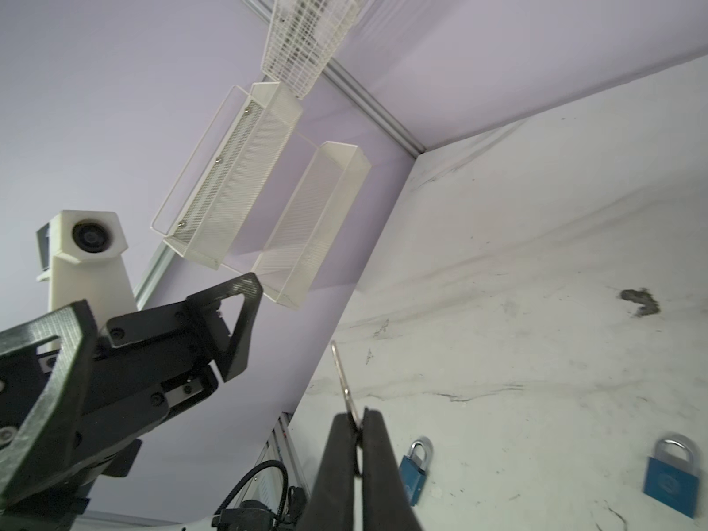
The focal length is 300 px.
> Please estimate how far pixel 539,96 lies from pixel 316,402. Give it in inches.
Roughly 26.9in.
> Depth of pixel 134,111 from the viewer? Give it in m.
Its depth is about 0.543m.
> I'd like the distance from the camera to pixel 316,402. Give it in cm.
Around 64.6cm.
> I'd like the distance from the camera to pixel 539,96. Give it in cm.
Roughly 49.0cm from the viewpoint.
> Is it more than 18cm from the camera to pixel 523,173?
Yes
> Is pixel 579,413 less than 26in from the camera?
Yes
